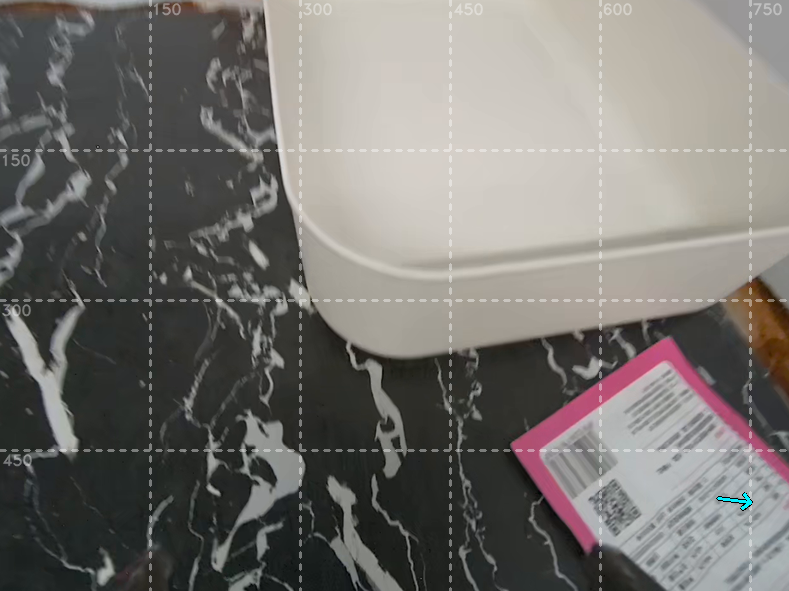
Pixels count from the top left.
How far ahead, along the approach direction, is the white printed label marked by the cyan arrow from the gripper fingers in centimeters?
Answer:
The white printed label marked by the cyan arrow lies ahead of the gripper tips, along the gripper axis, by 7.7 centimeters.
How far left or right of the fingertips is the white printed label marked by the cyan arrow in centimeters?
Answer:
In the left-right direction, the white printed label marked by the cyan arrow is displaced from the claw by 16.2 centimeters to the right.
